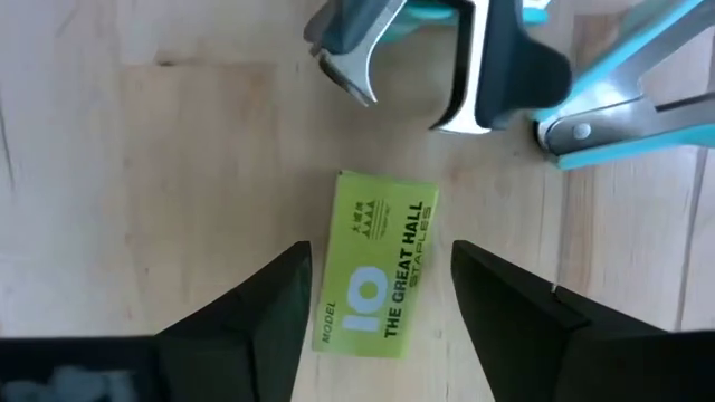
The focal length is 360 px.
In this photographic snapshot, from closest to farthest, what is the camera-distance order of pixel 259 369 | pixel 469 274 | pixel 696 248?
pixel 259 369 → pixel 469 274 → pixel 696 248

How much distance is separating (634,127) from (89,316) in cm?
16.9

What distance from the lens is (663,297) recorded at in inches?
4.81

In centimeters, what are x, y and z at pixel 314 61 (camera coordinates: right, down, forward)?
(-1.2, -3.9, 10.4)

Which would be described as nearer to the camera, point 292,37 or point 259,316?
point 259,316

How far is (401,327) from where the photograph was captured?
0.345 feet

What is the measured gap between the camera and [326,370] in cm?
12.0

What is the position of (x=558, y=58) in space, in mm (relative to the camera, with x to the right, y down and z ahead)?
(46, -32, 81)

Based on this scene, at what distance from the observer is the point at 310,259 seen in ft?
0.322

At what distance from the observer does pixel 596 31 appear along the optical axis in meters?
0.107

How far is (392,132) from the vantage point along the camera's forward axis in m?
0.109

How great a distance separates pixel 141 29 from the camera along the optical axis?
0.100 metres

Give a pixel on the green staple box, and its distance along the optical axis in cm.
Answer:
(374, 280), 10.2 cm

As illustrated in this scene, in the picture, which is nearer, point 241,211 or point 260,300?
point 260,300

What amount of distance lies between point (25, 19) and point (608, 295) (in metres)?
0.194

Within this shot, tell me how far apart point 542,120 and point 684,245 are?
0.231ft

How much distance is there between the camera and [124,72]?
0.102 metres
